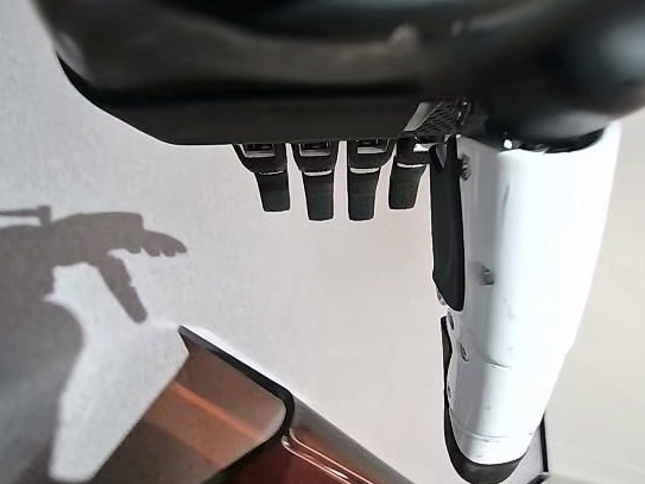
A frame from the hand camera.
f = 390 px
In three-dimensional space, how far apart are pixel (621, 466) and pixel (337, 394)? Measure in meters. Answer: 0.976 m
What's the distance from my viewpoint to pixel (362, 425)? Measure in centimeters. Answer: 61.5 cm
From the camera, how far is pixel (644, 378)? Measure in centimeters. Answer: 99.5 cm
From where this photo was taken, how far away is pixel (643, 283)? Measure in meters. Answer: 1.023 m
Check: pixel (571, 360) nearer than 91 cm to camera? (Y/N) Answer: N
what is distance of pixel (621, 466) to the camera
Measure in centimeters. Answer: 100.6 cm
